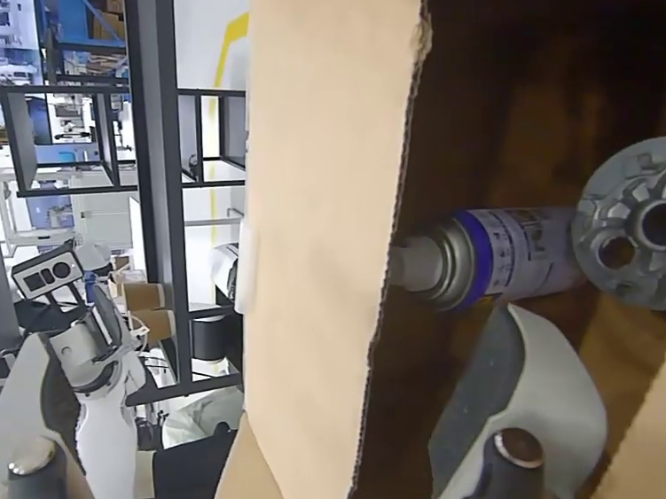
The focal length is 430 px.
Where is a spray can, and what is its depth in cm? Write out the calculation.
Location: (513, 253)
Endpoints: (477, 210), (489, 299)
Apparent span = sqrt((489 - 477)**2 + (299 - 210)**2) = 90 px
True span ~ 3.7 cm
Depth = focal length * true span / apparent span = 430 * 3.7 / 90 = 17.7 cm
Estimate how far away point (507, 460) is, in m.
0.07
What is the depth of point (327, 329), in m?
0.16
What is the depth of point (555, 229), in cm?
17.1
